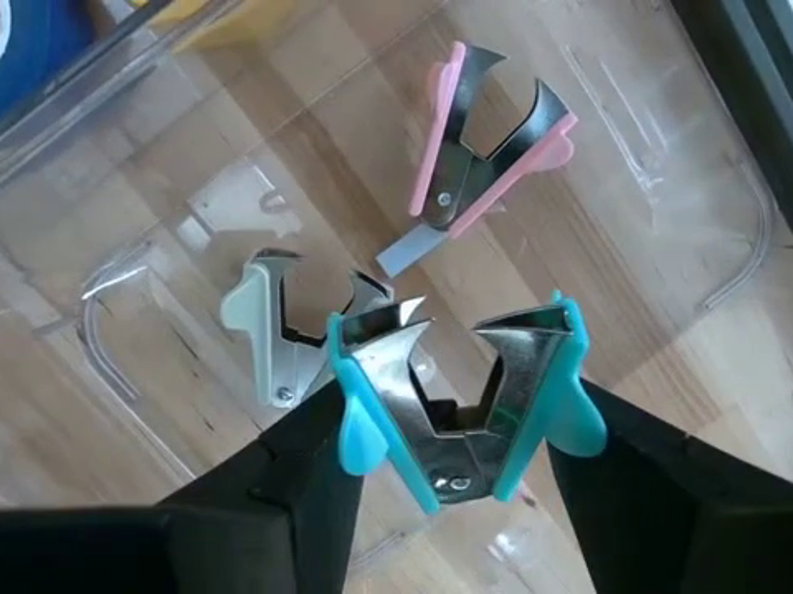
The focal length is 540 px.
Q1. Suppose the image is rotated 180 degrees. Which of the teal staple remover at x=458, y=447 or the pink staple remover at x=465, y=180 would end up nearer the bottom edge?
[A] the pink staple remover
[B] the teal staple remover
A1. A

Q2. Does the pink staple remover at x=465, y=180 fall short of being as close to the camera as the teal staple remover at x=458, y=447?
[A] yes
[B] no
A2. A

